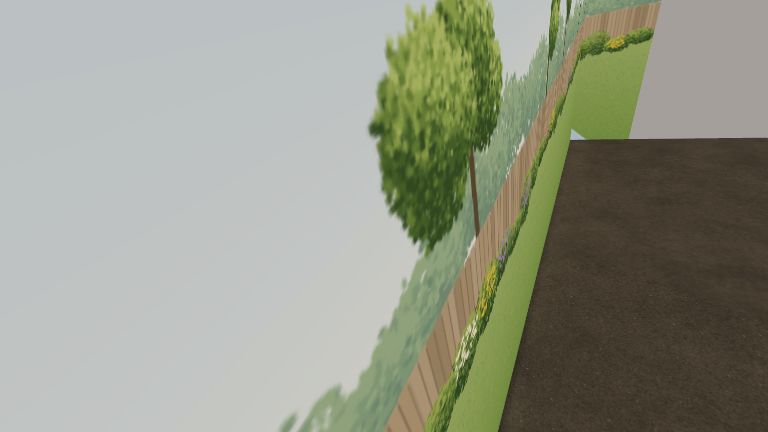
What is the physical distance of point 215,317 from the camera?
0.714 ft

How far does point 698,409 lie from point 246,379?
8.094 feet

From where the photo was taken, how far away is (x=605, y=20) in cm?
349.3

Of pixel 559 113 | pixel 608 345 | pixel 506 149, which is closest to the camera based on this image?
pixel 506 149

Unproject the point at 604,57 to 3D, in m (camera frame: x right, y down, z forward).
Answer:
(2.799, -2.012, 3.689)

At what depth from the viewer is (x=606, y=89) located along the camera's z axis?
3862 mm

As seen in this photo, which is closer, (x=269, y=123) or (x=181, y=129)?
(x=181, y=129)

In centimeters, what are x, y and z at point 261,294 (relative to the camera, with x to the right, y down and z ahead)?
(-10.5, 6.7, 24.8)

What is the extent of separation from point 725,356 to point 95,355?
285.6cm

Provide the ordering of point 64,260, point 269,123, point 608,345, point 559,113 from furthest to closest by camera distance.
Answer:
point 559,113 → point 608,345 → point 269,123 → point 64,260

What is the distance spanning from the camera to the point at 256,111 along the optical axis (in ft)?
0.73

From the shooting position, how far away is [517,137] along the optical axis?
3.508 ft

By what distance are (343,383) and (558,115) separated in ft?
8.59

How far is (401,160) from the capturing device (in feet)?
1.35

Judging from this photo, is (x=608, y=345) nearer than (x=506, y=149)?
No

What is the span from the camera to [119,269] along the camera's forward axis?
16.7 cm

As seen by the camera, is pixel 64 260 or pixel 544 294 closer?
pixel 64 260

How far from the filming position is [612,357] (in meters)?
1.90

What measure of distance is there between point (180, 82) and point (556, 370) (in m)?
2.41

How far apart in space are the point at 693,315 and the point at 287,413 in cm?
284.0

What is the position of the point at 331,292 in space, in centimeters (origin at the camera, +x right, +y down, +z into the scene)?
(-5.8, 8.5, 32.3)

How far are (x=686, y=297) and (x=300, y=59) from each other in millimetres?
3013

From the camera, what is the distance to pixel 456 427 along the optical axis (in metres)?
0.88
